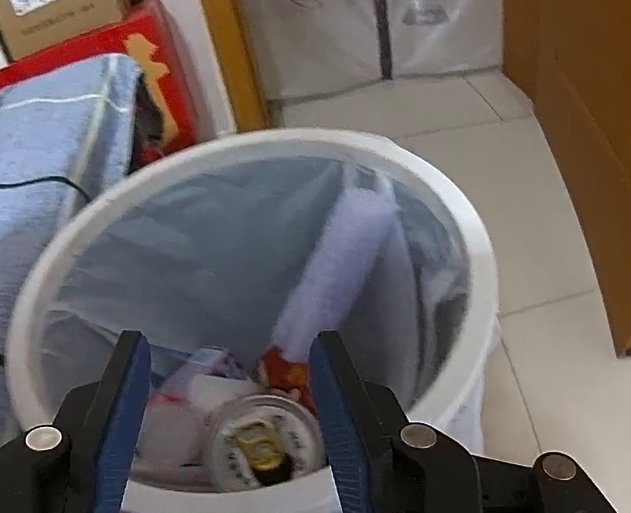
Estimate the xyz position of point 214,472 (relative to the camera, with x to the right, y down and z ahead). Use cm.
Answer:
(-3.7, 8.7, 17.8)

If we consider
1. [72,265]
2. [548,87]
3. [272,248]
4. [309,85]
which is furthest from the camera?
[309,85]

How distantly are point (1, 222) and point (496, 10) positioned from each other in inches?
56.72

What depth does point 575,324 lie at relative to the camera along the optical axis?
29.77 inches

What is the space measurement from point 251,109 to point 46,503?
1117mm

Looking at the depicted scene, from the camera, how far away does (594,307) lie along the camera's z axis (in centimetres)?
76.8

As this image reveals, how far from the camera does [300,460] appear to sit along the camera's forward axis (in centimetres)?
18.5

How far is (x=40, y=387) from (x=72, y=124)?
0.284 meters

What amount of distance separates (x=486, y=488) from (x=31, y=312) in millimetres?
231

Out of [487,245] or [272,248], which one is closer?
[487,245]

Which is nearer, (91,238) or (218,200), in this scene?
(91,238)

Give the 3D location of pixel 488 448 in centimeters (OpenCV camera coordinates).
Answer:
(26.4, 28.1, 64.6)

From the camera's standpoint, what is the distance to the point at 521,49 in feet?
3.937

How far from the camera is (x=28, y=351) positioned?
20.4 cm

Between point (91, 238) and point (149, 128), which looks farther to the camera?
point (149, 128)

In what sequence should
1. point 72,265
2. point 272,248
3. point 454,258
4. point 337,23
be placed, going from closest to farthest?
point 454,258 < point 72,265 < point 272,248 < point 337,23

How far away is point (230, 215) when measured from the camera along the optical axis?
12.76 inches

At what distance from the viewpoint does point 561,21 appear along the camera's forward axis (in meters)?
0.862

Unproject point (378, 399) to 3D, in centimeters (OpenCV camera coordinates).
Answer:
(1.3, 2.9, 9.6)

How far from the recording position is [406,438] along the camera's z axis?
82 mm

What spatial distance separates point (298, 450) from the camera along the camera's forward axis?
18.7 centimetres

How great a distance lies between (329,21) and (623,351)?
1.099 meters

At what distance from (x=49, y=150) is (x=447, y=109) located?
115.7 centimetres
